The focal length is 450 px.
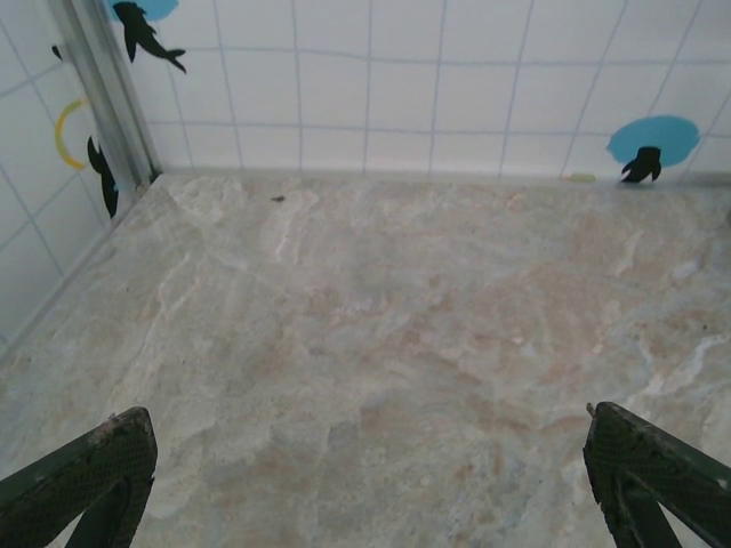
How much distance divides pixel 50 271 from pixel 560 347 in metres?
0.434

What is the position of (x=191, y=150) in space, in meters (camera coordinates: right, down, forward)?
(-0.201, -0.147, 0.519)

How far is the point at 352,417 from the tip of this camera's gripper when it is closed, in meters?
0.184

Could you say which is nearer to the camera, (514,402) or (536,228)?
(514,402)

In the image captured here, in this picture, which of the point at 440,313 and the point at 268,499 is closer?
the point at 268,499

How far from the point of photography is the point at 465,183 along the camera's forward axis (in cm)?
49.0

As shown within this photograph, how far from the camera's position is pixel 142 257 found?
38.7 cm

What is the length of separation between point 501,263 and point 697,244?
178 mm

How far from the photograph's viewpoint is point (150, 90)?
0.475 meters

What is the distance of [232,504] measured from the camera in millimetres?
235

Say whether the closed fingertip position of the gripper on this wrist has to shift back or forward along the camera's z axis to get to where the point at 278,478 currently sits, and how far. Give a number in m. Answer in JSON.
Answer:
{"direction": "forward", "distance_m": 0.149}

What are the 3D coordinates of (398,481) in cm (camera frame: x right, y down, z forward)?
(1.8, 11.2, 24.3)

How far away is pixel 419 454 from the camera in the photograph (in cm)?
25.3

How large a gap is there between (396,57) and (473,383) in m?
0.321

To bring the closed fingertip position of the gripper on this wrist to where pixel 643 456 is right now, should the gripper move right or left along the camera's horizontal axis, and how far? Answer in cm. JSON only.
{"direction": "right", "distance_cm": 4.7}

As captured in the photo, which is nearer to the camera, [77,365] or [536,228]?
[77,365]

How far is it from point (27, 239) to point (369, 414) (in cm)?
33.4

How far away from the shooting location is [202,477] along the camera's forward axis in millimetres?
246

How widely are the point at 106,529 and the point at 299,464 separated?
0.181 m

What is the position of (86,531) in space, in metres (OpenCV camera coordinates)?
(-0.050, 0.046, 0.080)

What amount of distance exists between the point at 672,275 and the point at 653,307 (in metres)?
0.047

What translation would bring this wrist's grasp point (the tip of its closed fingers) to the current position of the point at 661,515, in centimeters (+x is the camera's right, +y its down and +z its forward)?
(5.2, 1.0, -1.6)

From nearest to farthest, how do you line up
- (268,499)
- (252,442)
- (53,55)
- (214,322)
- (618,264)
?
(268,499), (252,442), (214,322), (618,264), (53,55)

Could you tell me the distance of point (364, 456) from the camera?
0.832 feet

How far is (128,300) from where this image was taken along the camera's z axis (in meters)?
0.348

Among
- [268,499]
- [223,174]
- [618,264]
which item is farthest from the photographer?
[223,174]

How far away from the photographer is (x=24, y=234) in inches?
14.88
